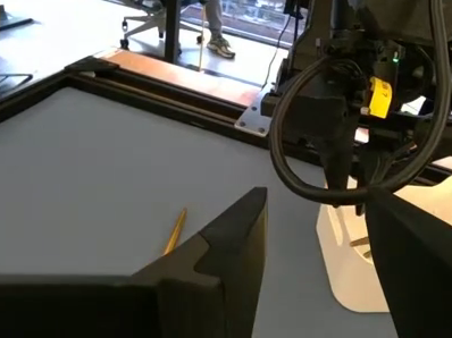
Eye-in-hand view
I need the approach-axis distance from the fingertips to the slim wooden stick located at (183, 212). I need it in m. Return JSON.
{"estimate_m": 0.256}

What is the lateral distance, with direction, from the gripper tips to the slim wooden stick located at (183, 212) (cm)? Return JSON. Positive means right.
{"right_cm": -12.0}

